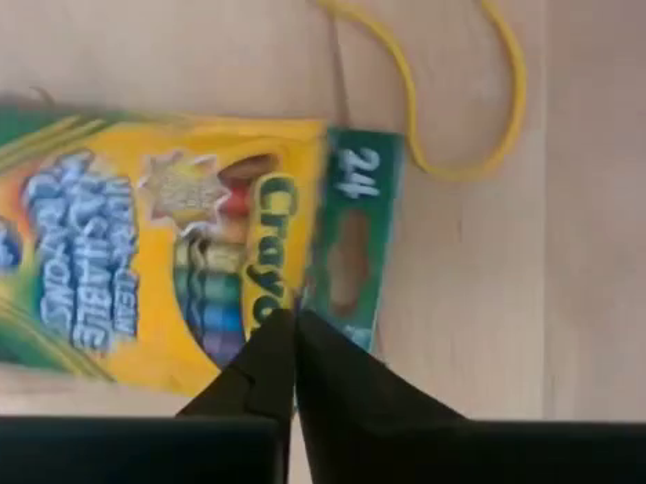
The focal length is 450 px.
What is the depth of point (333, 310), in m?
0.123
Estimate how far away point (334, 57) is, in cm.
10.9
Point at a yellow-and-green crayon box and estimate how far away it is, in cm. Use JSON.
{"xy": [124, 219], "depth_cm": 11.2}
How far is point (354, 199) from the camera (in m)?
0.114
